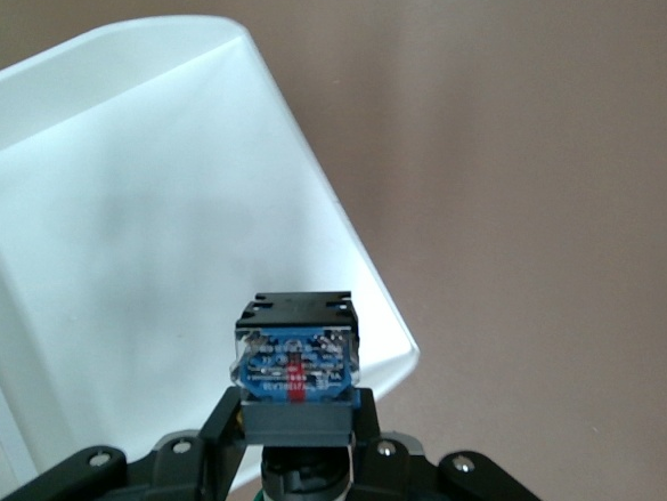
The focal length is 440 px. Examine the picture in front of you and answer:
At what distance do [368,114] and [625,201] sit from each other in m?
0.226

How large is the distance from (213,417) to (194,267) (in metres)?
0.176

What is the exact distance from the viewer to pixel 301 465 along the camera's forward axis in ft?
0.443

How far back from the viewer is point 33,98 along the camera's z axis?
27.2cm

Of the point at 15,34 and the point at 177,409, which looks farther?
the point at 15,34

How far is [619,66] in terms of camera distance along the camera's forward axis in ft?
1.255

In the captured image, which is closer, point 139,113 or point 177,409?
point 177,409

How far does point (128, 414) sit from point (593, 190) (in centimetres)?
39.4

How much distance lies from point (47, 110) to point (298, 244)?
18.8 centimetres

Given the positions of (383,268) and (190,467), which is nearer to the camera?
(190,467)

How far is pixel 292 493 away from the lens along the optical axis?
0.437 ft

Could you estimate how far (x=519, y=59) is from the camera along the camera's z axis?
1.252 ft

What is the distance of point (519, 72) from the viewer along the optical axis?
38.0 cm

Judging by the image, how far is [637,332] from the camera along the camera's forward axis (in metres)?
0.353

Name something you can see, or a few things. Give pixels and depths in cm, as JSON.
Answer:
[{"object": "button", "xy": [295, 361], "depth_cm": 13.3}, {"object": "drawer", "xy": [133, 229], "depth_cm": 30.0}]

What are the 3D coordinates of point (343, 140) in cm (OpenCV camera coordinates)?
(0.8, -9.1, 36.8)

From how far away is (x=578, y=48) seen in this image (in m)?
0.384

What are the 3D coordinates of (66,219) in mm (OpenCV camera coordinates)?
(-184, -21, 300)
